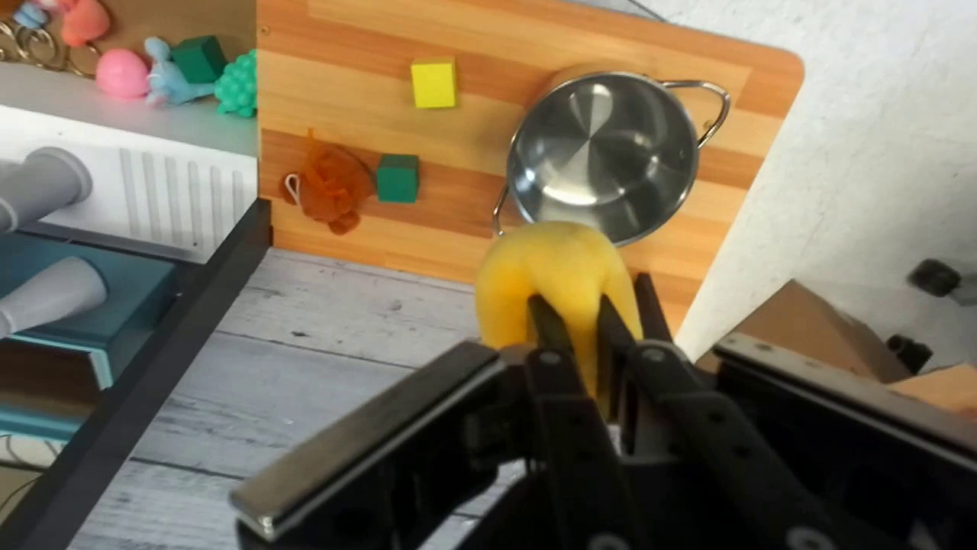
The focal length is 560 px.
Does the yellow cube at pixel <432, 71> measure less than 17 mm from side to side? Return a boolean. false
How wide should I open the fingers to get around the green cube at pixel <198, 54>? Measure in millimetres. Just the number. 40
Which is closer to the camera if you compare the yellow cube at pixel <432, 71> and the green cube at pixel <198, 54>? yellow cube
